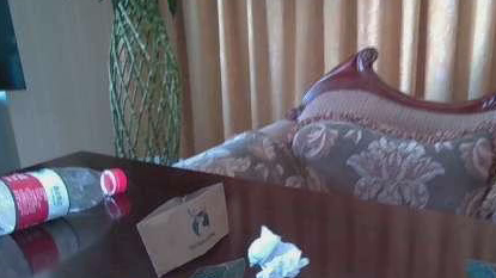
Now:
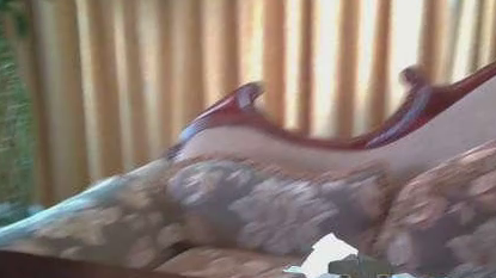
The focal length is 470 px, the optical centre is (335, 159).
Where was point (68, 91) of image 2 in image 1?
[207, 60]
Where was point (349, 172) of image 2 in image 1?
[460, 133]
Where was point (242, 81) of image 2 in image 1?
[359, 48]
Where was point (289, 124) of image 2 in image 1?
[403, 88]
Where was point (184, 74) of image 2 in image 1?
[306, 43]
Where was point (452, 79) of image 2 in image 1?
out of view
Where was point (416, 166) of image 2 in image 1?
out of view
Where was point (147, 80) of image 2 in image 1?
[273, 49]
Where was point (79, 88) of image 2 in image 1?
[216, 58]
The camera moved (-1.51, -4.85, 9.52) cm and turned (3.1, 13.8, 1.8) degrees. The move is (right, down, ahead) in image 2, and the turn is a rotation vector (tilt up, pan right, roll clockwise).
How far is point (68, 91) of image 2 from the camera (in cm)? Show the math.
Match in image 1: (207, 60)
Lens distortion: small
With the camera's turn undone = (207, 60) rotated by (-3.1, -13.8, -1.8) degrees = (73, 84)
Parallax in y = 84 - 91 = -7 px, too small to triangulate
Estimated depth ≈ 236.6 cm
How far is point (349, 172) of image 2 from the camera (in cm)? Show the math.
Match in image 1: (460, 133)
Lens distortion: small
With the camera's turn undone = (460, 133) rotated by (-3.1, -13.8, -1.8) degrees = (343, 157)
Parallax in y = 157 - 172 = -15 px
Pixels from centre = 157 - 159 = -2 px
Depth = (focal length * move down - pixels from centre * move ahead) / parallax = (470 * (-4.85) - (-2) * 9.52) / (-15) = (-2279.5 - (-19.04)) / (-15) = -2260.46 / (-15) = 150.7 cm
